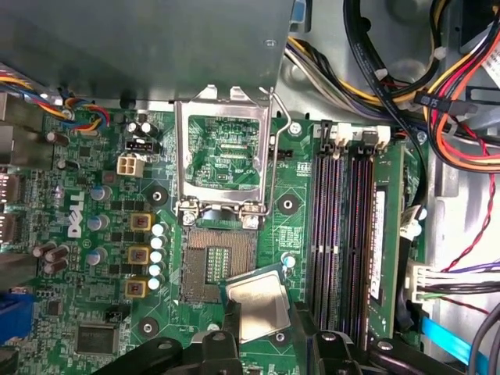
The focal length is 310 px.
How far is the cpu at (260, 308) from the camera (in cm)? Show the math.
Physical size ≈ 3.5 cm
Opposite edges: (250, 272), (268, 334)
Size in the image = √((268 − 250)² + (334 − 272)²) = 65 px
Depth = focal length × physical size / size in the image = 310 × 3.5 / 65 = 16.7 cm
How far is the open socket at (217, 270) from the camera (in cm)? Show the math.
Physical size ≈ 4.1 cm
Opposite edges: (217, 302), (219, 230)
Size in the image = √((219 − 217)² + (302 − 230)²) = 72 px
Depth = focal length × physical size / size in the image = 310 × 4.1 / 72 = 17.7 cm
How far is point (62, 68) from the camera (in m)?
0.147
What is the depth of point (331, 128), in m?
0.176
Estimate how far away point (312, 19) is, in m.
0.193
